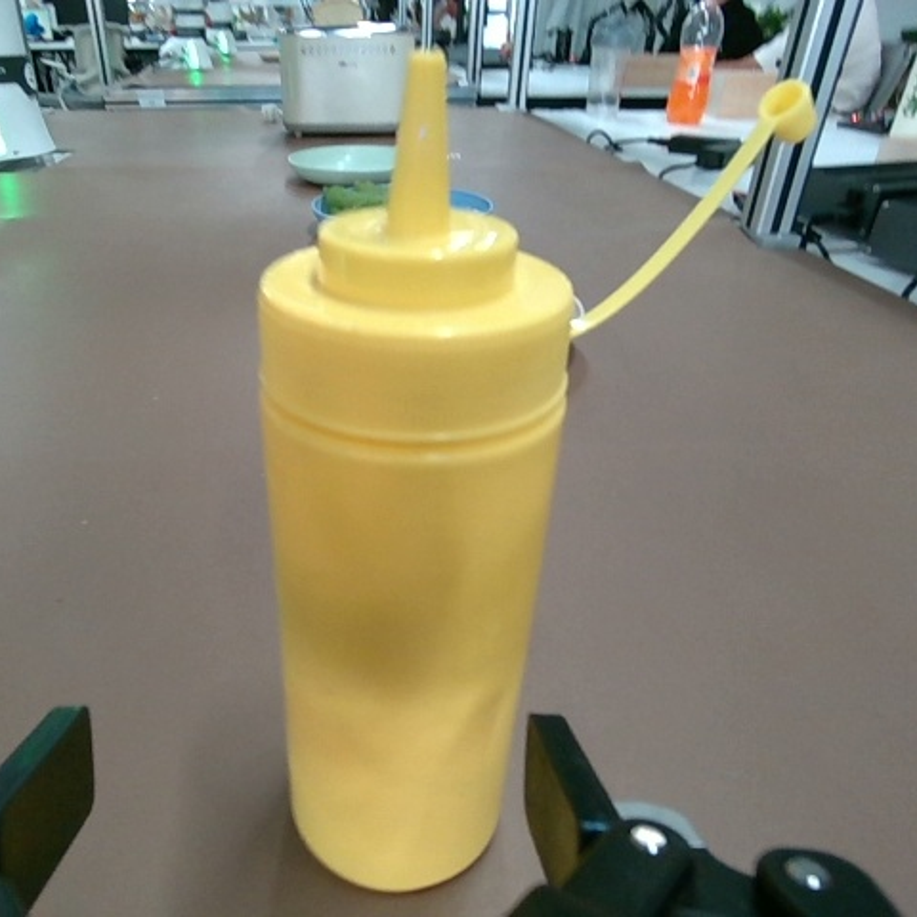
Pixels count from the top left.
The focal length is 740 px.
- From the jaws, how far left or right is the mustard bottle at pixel (417, 335)?
- Right: 1.9 cm
- Depth reading at the mustard bottle at pixel (417, 335)?
- 11.6 cm
- Which direction along the image's vertical axis must the gripper shift to point at the mustard bottle at pixel (417, 335)?
- Up
